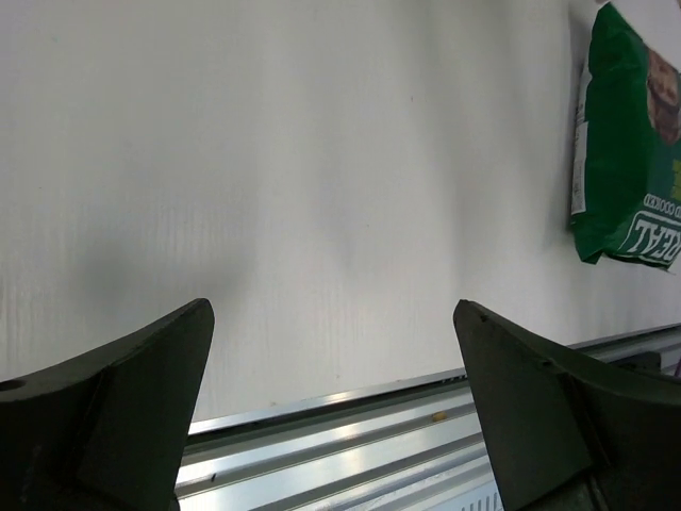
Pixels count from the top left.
From where the picture was taken, the surface at (68, 438) is about 7 cm away.
From the lens, the surface at (189, 268) is about 23 cm away.
From where the picture was taken, the surface at (515, 132) is about 38 cm away.
Along the camera's viewing axis, the surface at (105, 371) is 8 cm out.
Measured from the camera, the surface at (599, 198) is 39 cm away.
Measured in 3D, the distance from the surface at (189, 268) to the surface at (105, 371) is 15 cm.
From the lens, the surface at (387, 102) is about 30 cm away.
